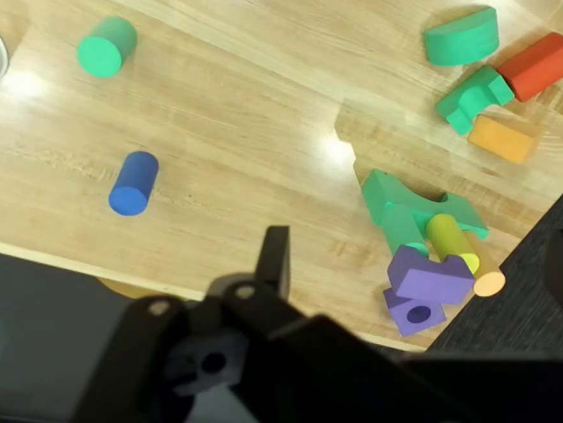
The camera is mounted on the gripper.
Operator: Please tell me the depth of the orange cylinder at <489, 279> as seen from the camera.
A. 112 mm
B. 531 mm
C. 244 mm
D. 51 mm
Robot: B
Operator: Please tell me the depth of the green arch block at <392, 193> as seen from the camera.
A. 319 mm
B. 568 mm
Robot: B
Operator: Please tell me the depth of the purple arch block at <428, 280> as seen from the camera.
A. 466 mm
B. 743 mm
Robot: A
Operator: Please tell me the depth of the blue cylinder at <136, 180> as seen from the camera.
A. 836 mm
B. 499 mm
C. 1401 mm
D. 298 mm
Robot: B
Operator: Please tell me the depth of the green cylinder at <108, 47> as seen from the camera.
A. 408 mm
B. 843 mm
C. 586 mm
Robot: A
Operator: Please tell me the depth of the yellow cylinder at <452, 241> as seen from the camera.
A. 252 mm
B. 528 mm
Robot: B
